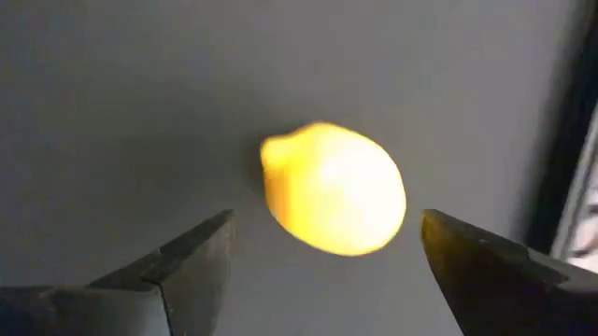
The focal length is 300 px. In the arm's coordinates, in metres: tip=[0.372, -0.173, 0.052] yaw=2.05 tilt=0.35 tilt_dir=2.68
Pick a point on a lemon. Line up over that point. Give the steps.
Lemon: at (333, 182)
Spot straight below the gripper: (322, 214)
Error right in the image ≈ 0.003 m
Error up in the image ≈ 0.013 m
Image right, in the arm's axes = (cos(yaw), sin(yaw)) = (cos(2.05), sin(2.05)) = (-0.461, 0.887)
Image up, in the arm's axes = (-sin(yaw), cos(yaw)) = (-0.887, -0.461)
Move = error right × image right + error up × image up = 0.003 × (-0.461, 0.887) + 0.013 × (-0.887, -0.461) = (-0.013, -0.003) m
Goal = tip + move = (0.372, -0.173) + (-0.013, -0.003) = (0.359, -0.176) m
Length of the move = √((-0.013)² + (-0.003)²) = 0.013 m
Lined up already (within 0.02 m)? 0.013 < 0.02, so yes
